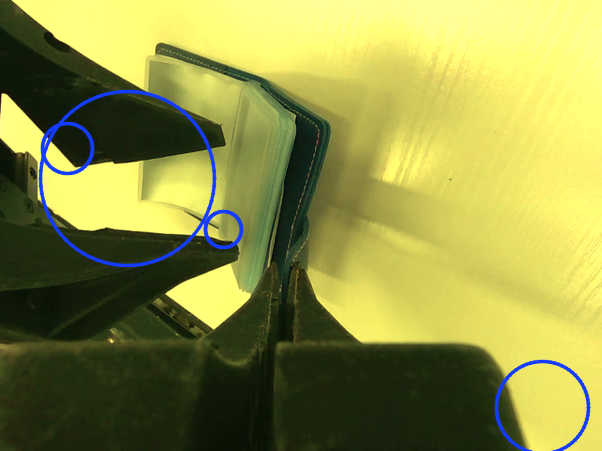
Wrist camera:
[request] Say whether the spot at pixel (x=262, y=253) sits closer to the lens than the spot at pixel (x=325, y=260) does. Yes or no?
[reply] Yes
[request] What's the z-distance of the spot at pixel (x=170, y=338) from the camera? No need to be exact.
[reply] 33 centimeters
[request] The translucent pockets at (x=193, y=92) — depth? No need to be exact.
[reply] 21 centimeters
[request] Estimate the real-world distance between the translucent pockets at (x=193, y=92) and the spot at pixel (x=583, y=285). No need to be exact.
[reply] 21 centimeters
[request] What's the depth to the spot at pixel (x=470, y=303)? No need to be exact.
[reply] 18 centimeters
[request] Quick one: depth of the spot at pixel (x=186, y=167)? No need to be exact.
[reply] 23 centimeters
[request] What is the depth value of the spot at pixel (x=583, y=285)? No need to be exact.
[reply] 15 centimeters
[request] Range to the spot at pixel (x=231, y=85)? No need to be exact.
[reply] 20 centimeters
